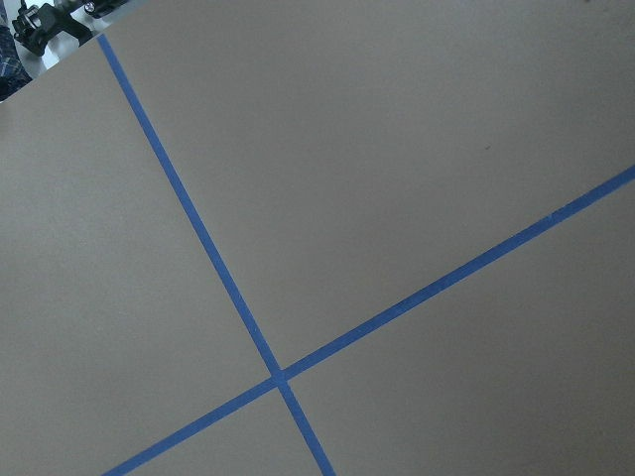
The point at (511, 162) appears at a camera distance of 39.1 centimeters.
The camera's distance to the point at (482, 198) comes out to 39.2 centimeters.
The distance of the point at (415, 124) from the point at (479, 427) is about 26.1 centimeters.
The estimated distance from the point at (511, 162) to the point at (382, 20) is 17.5 centimeters.
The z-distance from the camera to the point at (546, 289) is 37.6 centimeters.
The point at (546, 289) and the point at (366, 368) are 16.1 centimeters apart.
